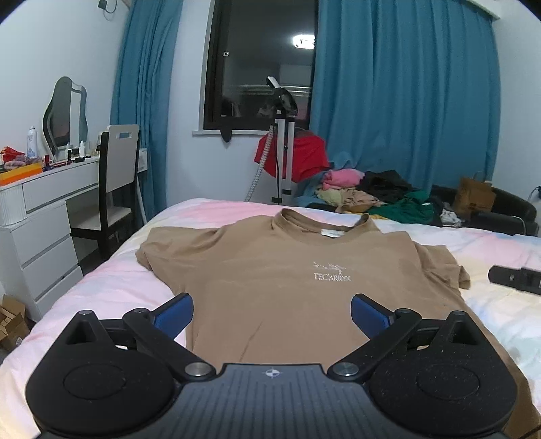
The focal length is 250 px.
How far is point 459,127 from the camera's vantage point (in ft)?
4.649

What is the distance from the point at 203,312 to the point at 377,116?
1689 mm

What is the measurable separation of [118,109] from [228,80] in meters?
0.894

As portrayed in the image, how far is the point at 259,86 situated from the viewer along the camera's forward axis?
1.640m

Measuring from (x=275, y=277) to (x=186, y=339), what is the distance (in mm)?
169

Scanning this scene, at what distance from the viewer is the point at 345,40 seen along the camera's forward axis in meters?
1.253

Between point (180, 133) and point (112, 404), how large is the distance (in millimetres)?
1957

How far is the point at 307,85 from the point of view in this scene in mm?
1603

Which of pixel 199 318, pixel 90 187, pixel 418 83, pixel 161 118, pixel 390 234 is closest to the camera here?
pixel 199 318

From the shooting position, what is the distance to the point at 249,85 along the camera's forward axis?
64.81 inches

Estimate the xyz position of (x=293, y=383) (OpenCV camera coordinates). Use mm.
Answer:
(4, 36, 55)

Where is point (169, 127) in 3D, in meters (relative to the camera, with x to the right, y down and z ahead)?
(-0.801, -0.825, 1.674)

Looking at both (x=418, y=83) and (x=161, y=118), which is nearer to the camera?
(x=418, y=83)

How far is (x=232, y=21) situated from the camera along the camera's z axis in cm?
141.6

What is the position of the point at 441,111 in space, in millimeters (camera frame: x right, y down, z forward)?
(1201, -902, 1372)

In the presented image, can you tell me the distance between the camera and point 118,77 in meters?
1.410

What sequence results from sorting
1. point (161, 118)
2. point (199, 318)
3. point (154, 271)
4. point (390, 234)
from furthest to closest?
point (161, 118) > point (390, 234) > point (154, 271) > point (199, 318)

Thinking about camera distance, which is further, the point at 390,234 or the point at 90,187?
the point at 90,187

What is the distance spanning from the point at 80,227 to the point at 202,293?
1211 millimetres

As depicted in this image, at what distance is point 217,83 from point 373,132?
1.202 meters

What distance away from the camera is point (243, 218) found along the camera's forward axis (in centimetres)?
55.2

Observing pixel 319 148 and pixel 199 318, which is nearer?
pixel 199 318

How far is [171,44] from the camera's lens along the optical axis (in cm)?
135.5
